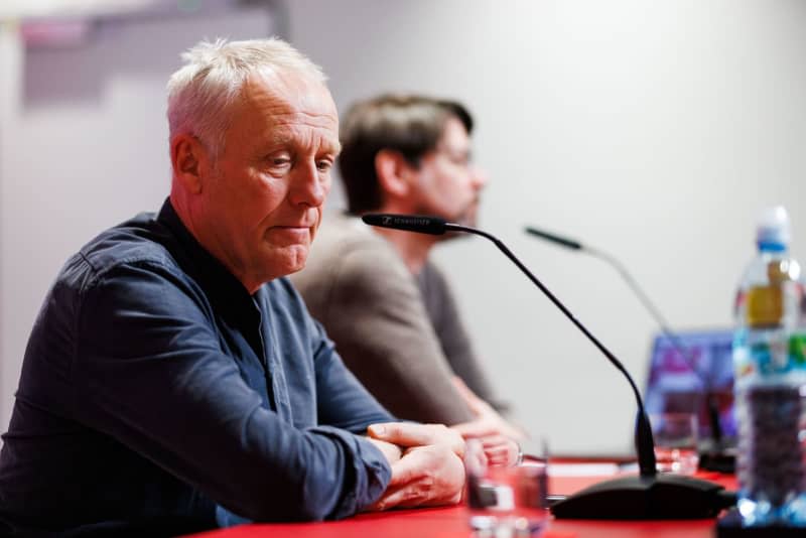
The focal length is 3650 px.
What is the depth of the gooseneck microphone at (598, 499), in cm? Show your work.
Opposite edges: (394, 213), (657, 518)
True size across the view ~ 32.8 cm
Apparent size = sqrt((657 - 394)**2 + (518 - 213)**2) = 403 px
Distance from the camera = focal length * true size / apparent size = 3650 * 32.8 / 403 = 297.1 cm
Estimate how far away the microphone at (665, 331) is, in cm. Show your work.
Opposite edges: (526, 225), (723, 454)
True size across the view ~ 29.5 cm
Apparent size = sqrt((723 - 526)**2 + (454 - 225)**2) = 302 px
Distance from the camera = focal length * true size / apparent size = 3650 * 29.5 / 302 = 356.5 cm
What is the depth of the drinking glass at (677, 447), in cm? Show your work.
Opposite edges: (675, 412), (675, 474)
True size across the view ~ 5.7 cm
Apparent size = 474 - 412 = 62 px
Distance from the camera = focal length * true size / apparent size = 3650 * 5.7 / 62 = 335.6 cm
